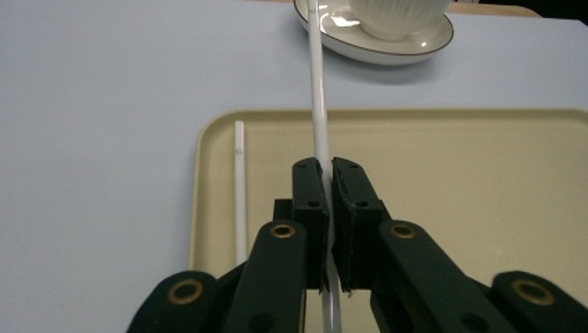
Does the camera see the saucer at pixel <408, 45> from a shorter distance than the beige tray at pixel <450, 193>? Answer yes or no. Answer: No
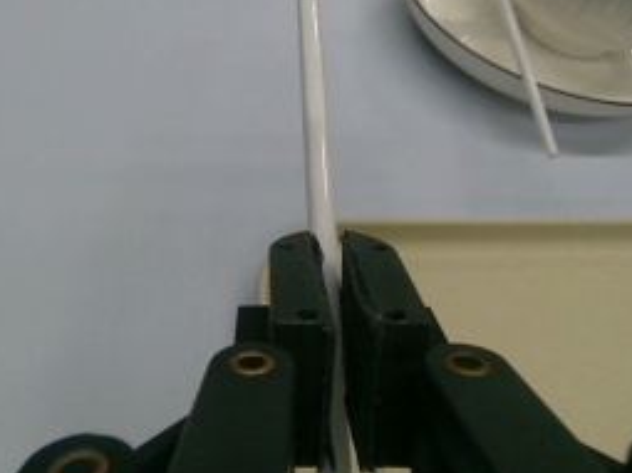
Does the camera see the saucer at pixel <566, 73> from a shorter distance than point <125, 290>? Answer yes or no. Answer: No
